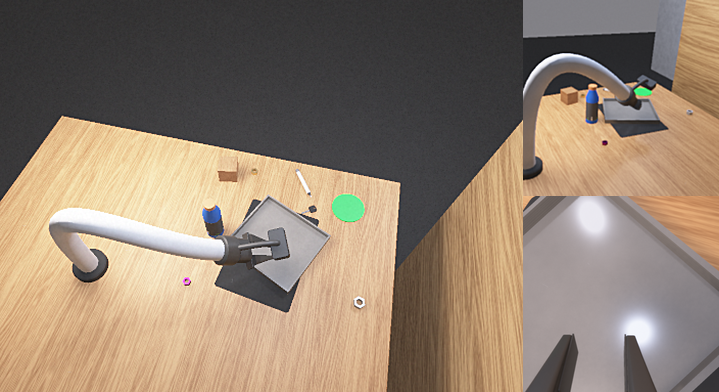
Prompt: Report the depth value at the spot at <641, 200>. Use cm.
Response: 17.1

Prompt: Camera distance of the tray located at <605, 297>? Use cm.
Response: 15.2

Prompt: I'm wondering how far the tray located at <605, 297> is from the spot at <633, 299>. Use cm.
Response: 2.5

